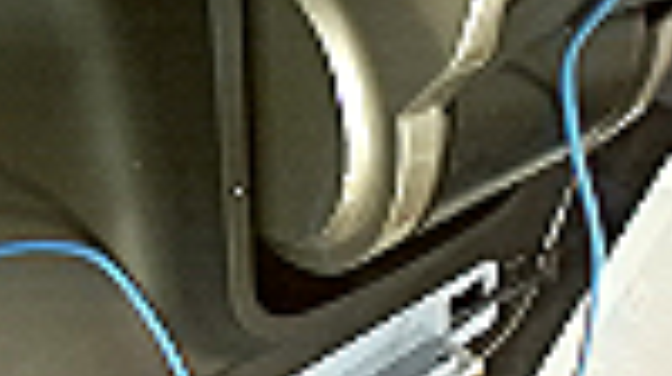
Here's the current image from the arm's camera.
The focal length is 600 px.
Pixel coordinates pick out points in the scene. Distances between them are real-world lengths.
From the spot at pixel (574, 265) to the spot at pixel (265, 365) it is 74.3 centimeters.
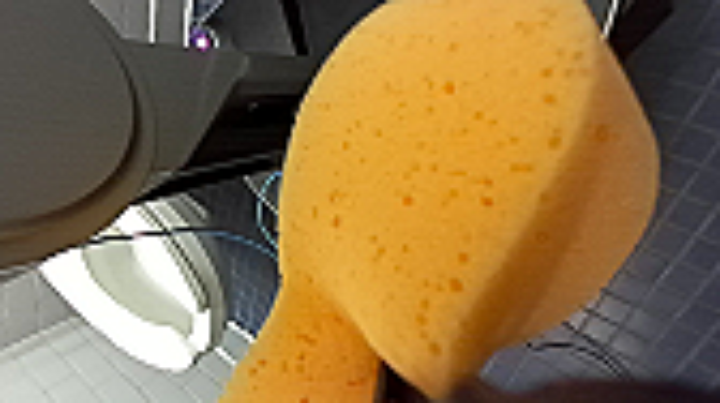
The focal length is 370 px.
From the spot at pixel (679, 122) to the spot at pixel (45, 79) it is 78.1 centimeters.
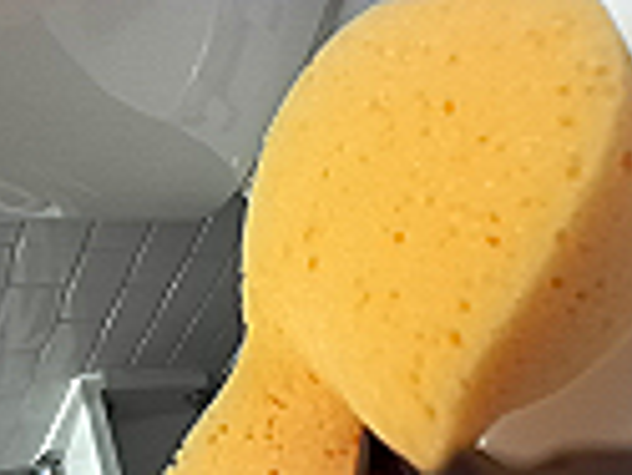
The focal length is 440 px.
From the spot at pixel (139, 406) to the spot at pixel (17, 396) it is 22.0 centimeters.
